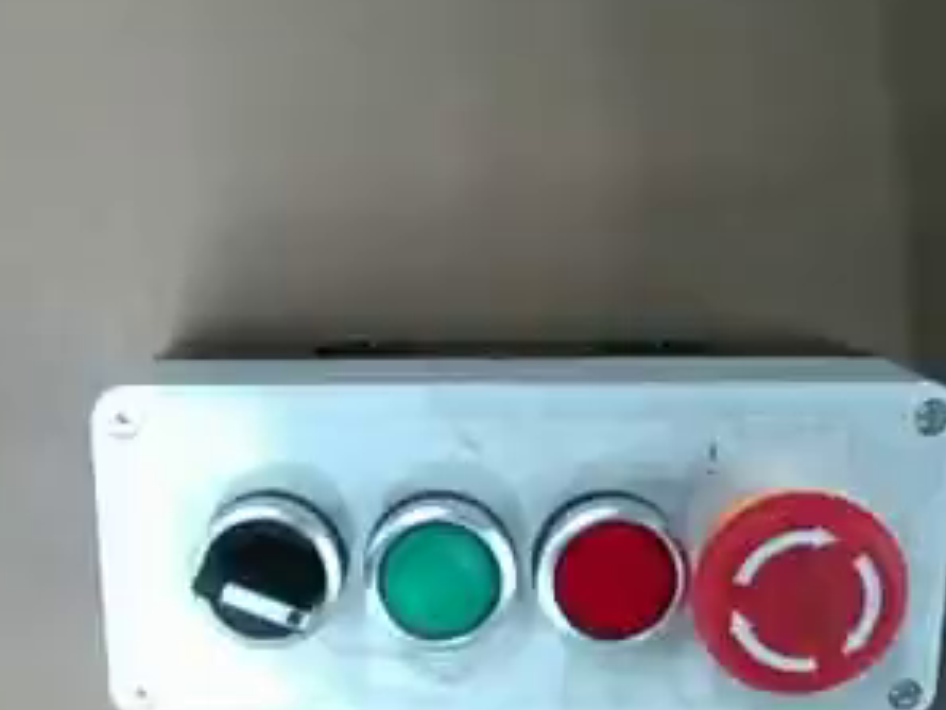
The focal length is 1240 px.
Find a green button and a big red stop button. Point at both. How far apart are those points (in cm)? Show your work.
Green button: pixel (441, 574), depth ~ 23.6 cm
Big red stop button: pixel (804, 571), depth ~ 22.4 cm
Difference across the image ~ 6.5 cm
Depth difference = 23.6 - 22.4 = 1.2 cm
Distance = sqrt(difference across the image**2 + depth difference**2) = sqrt(6.5**2 + 1.2**2) = 6.6 cm
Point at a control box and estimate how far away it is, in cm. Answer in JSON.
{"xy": [603, 539], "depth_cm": 23.3}
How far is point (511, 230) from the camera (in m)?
0.296
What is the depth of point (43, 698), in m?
0.327
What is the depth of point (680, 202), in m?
0.293
